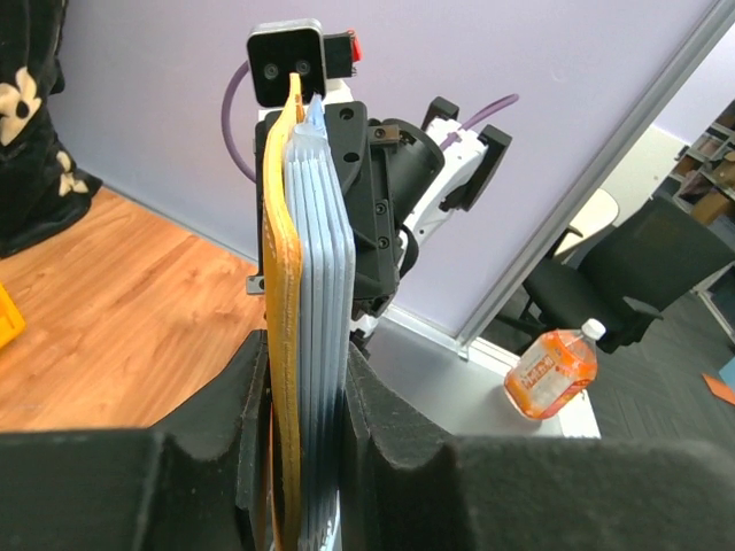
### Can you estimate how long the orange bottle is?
20.0 cm

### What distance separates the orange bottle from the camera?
81.9 cm

